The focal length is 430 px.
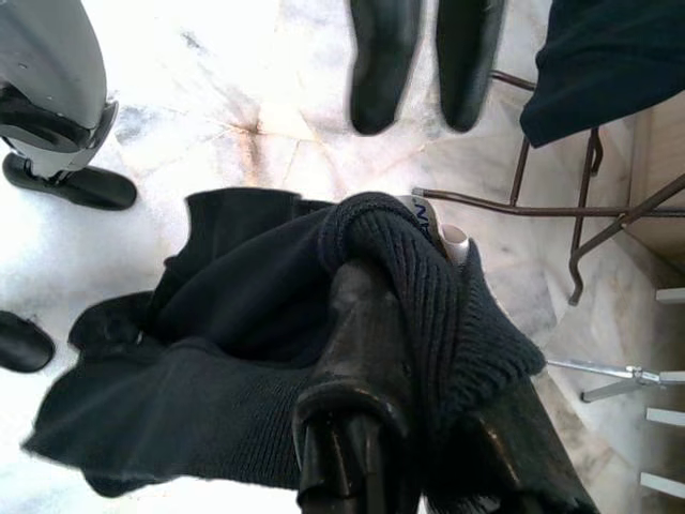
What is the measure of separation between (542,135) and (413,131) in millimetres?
525

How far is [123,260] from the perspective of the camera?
0.74 metres

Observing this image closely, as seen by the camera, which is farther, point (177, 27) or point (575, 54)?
point (177, 27)

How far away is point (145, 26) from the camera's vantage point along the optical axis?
842 millimetres

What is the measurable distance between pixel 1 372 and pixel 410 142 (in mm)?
893

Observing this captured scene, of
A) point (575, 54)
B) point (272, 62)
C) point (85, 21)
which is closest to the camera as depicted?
point (85, 21)

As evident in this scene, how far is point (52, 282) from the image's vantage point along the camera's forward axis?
0.69 metres

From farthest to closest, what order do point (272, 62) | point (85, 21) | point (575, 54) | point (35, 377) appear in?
point (272, 62), point (35, 377), point (575, 54), point (85, 21)

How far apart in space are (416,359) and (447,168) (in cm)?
106.5

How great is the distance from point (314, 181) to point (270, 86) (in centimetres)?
22.5

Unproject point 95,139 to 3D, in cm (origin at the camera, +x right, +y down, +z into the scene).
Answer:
(-24.8, -11.2, 43.3)

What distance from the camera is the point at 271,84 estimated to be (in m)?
0.93

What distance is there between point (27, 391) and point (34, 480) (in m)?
0.13

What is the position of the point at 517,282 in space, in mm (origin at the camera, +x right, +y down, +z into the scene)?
(448, 79, 1120)

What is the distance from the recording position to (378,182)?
981mm

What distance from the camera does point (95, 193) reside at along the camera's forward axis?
729mm

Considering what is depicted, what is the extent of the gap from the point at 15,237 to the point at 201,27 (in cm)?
53.5

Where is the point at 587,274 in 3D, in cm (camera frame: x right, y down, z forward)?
(70.3, 6.6, 125.2)

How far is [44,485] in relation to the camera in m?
0.65

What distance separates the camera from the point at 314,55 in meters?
0.98

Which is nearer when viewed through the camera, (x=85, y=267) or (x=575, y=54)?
(x=575, y=54)

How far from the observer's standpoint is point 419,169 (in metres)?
1.04

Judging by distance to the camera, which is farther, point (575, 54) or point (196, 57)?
point (196, 57)
